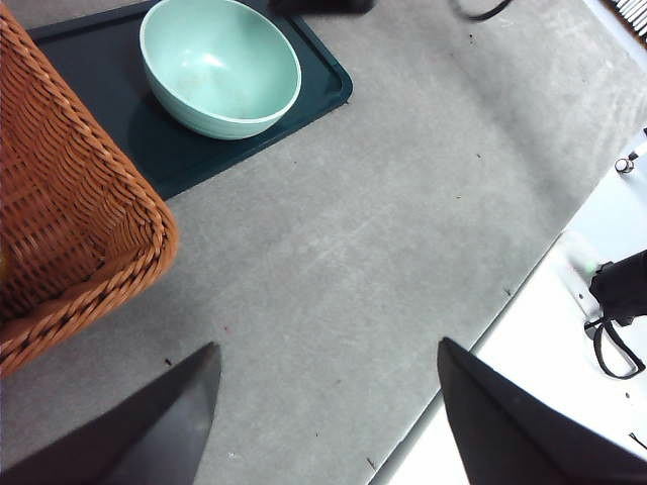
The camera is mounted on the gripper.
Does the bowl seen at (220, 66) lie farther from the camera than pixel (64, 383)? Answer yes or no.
Yes
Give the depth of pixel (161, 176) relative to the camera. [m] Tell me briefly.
Pixel (161, 176) lies at roughly 0.345 metres from the camera.
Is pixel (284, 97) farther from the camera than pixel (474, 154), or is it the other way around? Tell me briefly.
Between pixel (284, 97) and pixel (474, 154), the greater distance from the camera belongs to pixel (474, 154).
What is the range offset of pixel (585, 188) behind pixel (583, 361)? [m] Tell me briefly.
The additional distance from the camera to pixel (585, 188), beyond pixel (583, 361), is 0.126 metres.
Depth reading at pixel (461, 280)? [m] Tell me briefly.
Pixel (461, 280) has a depth from the camera of 0.434 metres.
